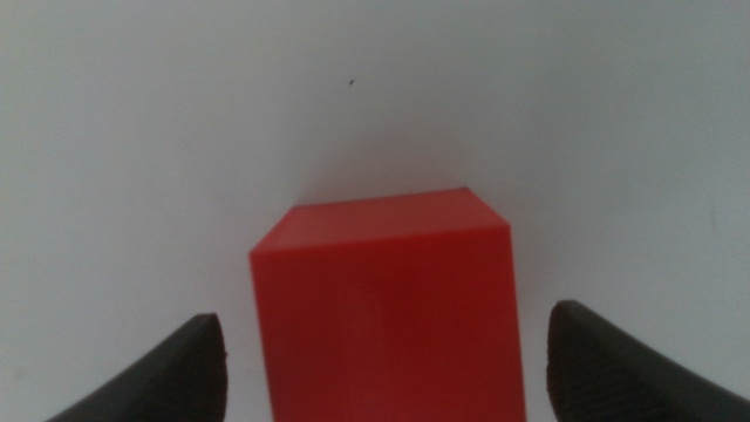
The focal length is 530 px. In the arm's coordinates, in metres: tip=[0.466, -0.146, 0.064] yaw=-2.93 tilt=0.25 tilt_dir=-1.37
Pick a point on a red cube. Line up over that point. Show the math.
Red cube: pixel (387, 310)
Spot straight below the gripper: (397, 341)
Gap right in the picture ≈ -0.002 m
Gap up in the picture ≈ 0.011 m
Picture right, in the arm's axes = (cos(yaw), sin(yaw)) = (cos(-2.93), sin(-2.93)) = (-0.978, -0.210)
Picture up, in the arm's axes = (-sin(yaw), cos(yaw)) = (0.210, -0.978)
Move = gap right × picture right + gap up × picture up = -0.002 × (-0.978, -0.210) + 0.011 × (0.210, -0.978) = (0.004, -0.010) m
New position = tip + move = (0.466, -0.146) + (0.004, -0.010) = (0.470, -0.156) m
Distance to move = √(0.004² + (-0.010)²) = 0.011 m
Lined up before the move (within 0.02 m)? 0.011 < 0.02, so yes
